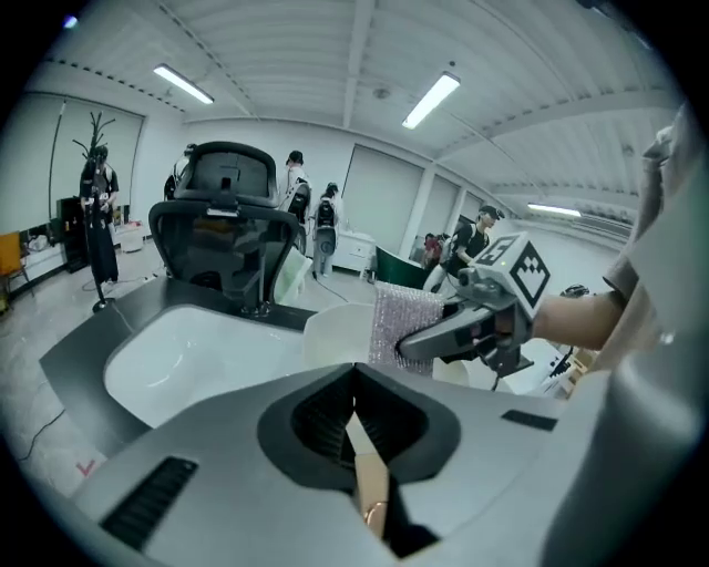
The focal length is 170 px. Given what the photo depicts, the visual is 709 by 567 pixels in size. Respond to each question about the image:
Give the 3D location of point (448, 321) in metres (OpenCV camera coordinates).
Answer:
(0.098, 0.041, 0.155)

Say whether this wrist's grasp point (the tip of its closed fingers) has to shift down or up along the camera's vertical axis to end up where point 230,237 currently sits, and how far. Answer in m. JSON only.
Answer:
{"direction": "up", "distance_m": 0.197}

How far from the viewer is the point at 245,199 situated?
431 mm

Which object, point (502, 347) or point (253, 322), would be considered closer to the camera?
point (502, 347)

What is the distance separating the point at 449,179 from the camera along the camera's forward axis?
3.153 meters

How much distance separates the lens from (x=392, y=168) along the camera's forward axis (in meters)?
3.076

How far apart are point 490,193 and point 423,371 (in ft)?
16.193

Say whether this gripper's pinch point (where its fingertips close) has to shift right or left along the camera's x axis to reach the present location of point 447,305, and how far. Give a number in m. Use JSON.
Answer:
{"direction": "right", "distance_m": 0.112}

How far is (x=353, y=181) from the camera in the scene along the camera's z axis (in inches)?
122.69

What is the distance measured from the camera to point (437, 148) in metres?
2.616

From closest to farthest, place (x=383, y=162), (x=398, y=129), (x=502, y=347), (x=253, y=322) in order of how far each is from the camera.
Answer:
(x=502, y=347), (x=253, y=322), (x=398, y=129), (x=383, y=162)

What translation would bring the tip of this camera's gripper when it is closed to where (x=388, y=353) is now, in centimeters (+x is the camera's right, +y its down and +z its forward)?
(2.9, 2.1, 5.2)

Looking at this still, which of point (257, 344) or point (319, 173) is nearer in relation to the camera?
point (257, 344)

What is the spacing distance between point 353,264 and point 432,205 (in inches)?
91.15

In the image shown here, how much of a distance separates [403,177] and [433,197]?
2.747 ft

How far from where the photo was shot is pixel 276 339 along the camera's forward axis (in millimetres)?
360

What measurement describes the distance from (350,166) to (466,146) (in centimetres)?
217.4

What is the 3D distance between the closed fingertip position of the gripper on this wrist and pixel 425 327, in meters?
0.093

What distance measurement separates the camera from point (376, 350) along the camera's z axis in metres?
0.161

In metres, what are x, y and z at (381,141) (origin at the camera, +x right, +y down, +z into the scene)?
(0.580, -2.823, 2.731)

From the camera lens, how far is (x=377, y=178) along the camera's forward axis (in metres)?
3.139

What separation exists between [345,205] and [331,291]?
1961mm

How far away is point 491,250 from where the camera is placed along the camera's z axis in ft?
0.566

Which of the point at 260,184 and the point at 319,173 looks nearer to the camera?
the point at 260,184

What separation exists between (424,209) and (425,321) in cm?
396.4

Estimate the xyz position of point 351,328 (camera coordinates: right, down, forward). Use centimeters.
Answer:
(-0.2, 11.0, 38.1)

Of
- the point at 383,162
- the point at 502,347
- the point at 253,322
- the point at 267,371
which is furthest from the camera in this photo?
the point at 383,162
